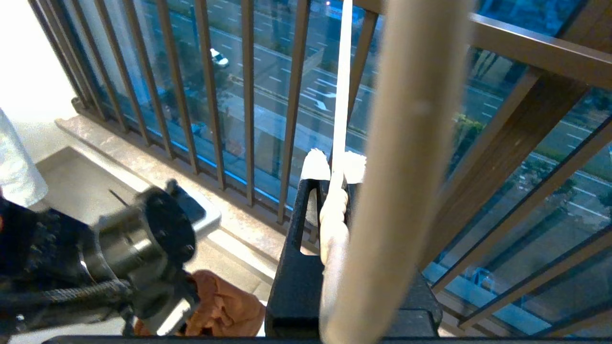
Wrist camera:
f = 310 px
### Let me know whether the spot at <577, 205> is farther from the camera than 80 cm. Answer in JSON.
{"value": false}

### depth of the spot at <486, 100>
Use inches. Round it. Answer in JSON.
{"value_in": 20}

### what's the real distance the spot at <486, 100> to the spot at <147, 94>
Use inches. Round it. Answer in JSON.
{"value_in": 41}

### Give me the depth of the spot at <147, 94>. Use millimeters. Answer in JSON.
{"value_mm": 1076}

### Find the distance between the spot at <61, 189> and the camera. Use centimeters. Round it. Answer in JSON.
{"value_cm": 149}

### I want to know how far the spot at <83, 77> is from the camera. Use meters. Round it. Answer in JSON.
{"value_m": 1.21}

